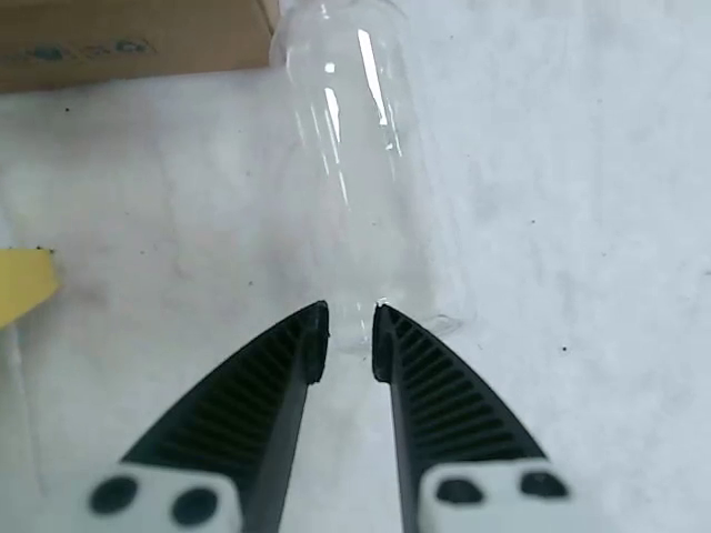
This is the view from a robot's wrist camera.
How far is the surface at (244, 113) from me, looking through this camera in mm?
179 millimetres
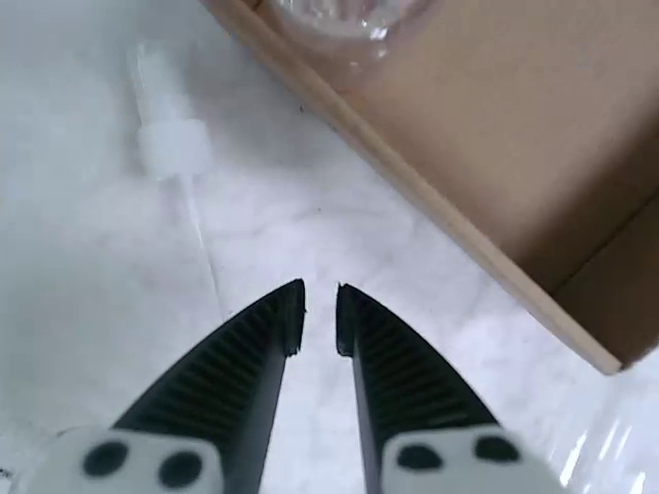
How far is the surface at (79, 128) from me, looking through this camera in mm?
172 millimetres
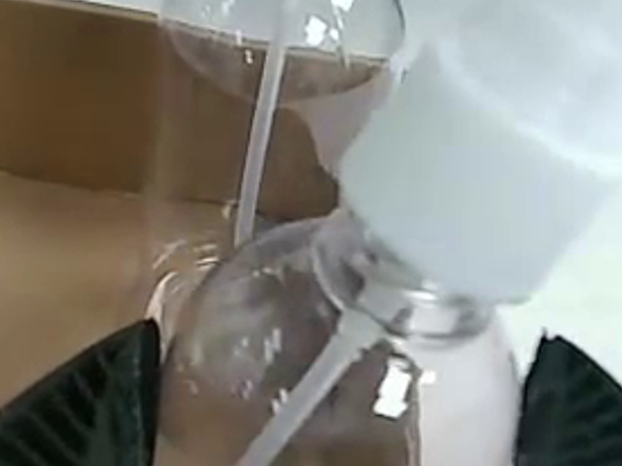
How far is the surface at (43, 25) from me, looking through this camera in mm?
217 millimetres
